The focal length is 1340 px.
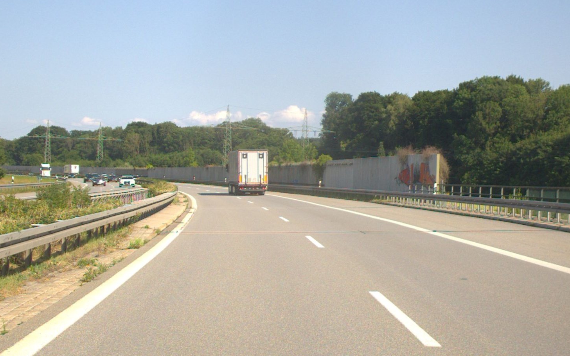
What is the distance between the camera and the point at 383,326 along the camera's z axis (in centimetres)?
1380

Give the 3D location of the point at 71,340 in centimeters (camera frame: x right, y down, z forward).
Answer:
(-200, 151, 1254)

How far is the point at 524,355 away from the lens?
1162 centimetres

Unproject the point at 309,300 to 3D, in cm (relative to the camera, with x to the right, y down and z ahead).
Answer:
(31, 152, 1667)

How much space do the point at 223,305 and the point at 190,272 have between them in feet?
18.4

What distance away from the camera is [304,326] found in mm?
13753

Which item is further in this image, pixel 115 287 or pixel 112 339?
pixel 115 287

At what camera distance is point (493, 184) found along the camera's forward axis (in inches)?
2372

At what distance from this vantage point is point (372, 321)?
14303 mm

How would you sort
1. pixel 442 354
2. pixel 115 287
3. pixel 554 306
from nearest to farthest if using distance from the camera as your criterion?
pixel 442 354 < pixel 554 306 < pixel 115 287

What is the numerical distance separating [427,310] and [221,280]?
5.04 meters

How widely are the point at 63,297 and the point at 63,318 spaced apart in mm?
2607

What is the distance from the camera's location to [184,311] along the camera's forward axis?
15280 millimetres

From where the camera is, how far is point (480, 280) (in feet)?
65.8

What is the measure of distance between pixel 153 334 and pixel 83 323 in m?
1.21

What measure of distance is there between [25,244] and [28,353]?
20.6ft

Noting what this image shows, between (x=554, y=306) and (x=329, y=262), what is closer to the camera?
(x=554, y=306)

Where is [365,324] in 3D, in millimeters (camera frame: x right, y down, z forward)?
(839, 1533, 14034)

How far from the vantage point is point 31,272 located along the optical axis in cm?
1912

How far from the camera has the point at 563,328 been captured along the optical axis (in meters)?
13.8

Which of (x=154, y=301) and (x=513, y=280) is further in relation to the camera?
(x=513, y=280)

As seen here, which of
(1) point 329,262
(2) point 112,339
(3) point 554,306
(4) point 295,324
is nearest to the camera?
(2) point 112,339

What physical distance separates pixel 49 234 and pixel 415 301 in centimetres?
605
